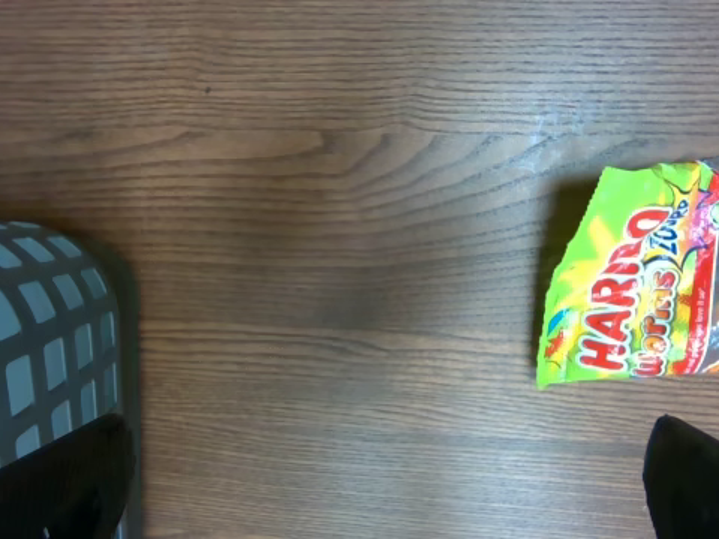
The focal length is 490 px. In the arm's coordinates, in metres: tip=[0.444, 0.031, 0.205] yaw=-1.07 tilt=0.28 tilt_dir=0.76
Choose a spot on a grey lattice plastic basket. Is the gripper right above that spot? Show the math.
Grey lattice plastic basket: at (12, 336)
Going straight down, the gripper lands at: (405, 263)
Gap right in the picture ~ -0.157 m
Gap up in the picture ~ -0.013 m
Picture right, in the arm's axes = (cos(yaw), sin(yaw)) = (cos(-1.07), sin(-1.07)) = (0.480, -0.877)
Picture up, in the arm's axes = (-sin(yaw), cos(yaw)) = (0.877, 0.480)
Move = gap right * picture right + gap up * picture up = -0.157 * (0.480, -0.877) + (-0.013) * (0.877, 0.480) = (-0.087, 0.131) m
Goal = tip + move = (0.444, 0.031) + (-0.087, 0.131) = (0.357, 0.162) m
Distance to move = sqrt((-0.087)**2 + 0.131**2) = 0.157 m
Lined up (within 0.02 m)? 0.157 >= 0.02, so no
